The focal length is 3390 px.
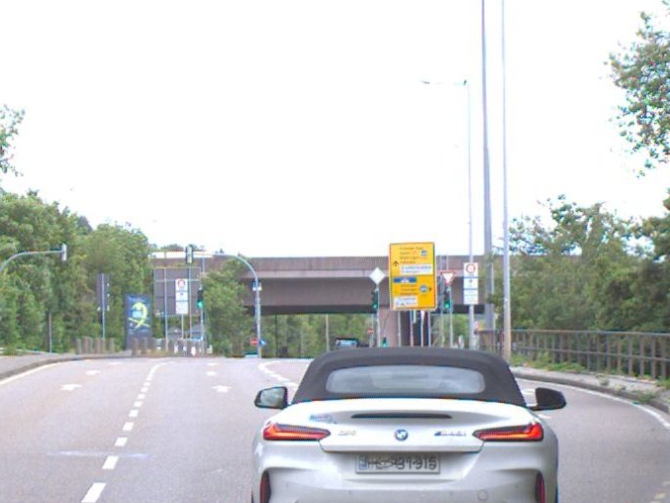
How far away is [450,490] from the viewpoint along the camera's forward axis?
62.9 ft

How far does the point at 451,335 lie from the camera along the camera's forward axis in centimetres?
2033

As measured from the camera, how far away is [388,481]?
62.8 ft

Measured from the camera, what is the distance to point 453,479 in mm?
19147

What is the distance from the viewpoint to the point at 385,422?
1924 centimetres

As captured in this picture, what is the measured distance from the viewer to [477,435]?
19.2 metres

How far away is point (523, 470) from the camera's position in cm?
1919

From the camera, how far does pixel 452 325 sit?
20.4m
